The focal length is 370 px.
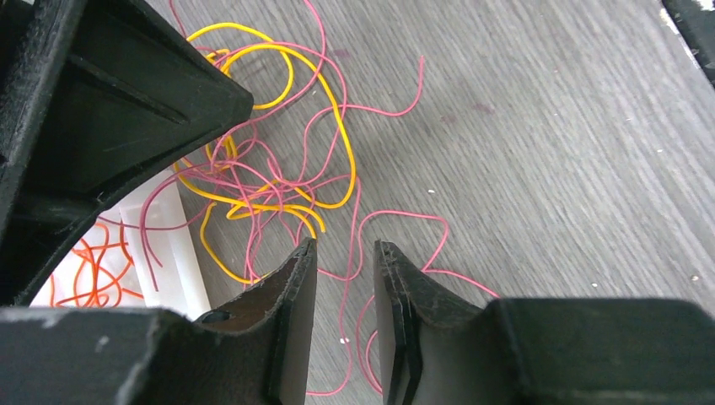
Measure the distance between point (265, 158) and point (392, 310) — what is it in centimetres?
13.9

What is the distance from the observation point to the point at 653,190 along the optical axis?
0.141 m

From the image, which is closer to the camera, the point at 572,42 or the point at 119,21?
the point at 119,21

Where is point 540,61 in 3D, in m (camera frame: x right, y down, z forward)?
(0.075, -0.058, 0.147)

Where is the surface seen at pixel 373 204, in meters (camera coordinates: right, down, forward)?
(0.008, 0.001, 0.183)

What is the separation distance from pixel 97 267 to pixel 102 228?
3.0 cm

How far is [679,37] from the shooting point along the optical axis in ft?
0.429

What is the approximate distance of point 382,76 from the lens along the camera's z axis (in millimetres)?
170

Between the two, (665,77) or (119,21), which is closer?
(119,21)

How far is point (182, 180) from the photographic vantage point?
8.33 inches

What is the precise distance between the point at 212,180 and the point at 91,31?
0.383 ft

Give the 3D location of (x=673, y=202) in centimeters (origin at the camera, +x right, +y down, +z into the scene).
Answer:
(12.2, 0.0, 13.9)

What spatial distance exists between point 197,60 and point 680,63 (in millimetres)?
174

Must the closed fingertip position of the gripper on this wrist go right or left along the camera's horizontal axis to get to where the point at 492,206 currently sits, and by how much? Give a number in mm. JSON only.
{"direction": "right", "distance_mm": 64}

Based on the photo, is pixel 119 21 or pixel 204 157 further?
pixel 204 157

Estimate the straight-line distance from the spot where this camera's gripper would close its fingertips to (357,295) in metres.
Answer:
0.055

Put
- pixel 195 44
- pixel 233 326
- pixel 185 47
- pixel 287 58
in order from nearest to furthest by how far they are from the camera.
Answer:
pixel 233 326
pixel 185 47
pixel 287 58
pixel 195 44

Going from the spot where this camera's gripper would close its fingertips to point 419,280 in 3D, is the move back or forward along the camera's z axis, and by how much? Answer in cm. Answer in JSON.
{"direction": "back", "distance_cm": 5.0}

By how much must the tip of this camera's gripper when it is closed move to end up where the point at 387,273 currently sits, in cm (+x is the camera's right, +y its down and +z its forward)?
(1.2, 0.2, -4.4)

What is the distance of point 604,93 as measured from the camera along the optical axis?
141mm

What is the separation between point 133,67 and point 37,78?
0.033 m

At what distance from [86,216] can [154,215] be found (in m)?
0.088

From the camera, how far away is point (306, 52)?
0.595 ft

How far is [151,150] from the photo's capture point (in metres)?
0.122

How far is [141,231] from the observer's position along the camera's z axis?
181mm

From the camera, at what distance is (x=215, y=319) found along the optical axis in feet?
0.232

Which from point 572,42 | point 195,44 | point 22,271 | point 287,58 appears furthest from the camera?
point 195,44
